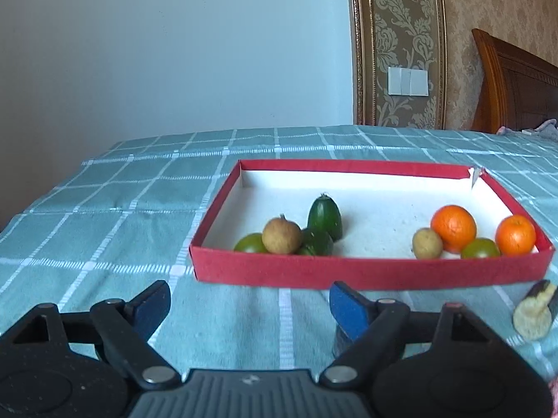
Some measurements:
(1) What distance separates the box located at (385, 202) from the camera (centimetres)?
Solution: It's roughly 32.1 centimetres from the lens.
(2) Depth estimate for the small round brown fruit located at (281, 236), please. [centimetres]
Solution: Around 20.3 centimetres.
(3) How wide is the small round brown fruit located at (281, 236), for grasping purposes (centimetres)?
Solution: 2.7 centimetres
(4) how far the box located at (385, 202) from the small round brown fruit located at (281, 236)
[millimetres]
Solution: About 177 millimetres apart.
